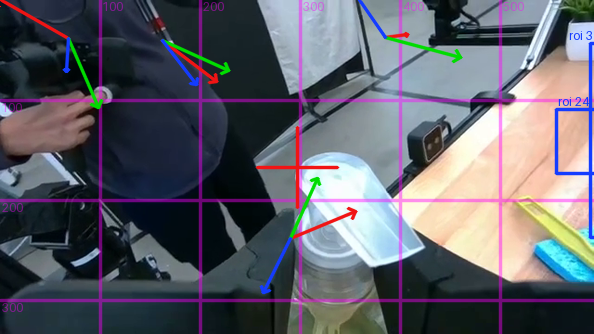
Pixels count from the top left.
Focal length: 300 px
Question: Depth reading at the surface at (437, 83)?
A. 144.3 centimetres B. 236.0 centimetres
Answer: B.

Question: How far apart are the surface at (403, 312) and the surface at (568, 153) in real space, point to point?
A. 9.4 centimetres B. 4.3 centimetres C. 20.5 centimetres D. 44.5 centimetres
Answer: D.

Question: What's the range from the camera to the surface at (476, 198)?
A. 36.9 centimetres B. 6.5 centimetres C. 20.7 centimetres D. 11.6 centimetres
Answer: A.

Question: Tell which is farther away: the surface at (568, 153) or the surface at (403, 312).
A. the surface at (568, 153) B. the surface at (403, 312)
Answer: A.

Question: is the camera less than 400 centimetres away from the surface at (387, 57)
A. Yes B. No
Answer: A.

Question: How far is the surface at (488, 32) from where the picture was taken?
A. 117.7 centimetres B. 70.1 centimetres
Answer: B.

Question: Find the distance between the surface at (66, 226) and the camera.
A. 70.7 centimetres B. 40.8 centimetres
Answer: B.

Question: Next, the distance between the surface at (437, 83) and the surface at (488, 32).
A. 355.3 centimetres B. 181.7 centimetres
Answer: B.

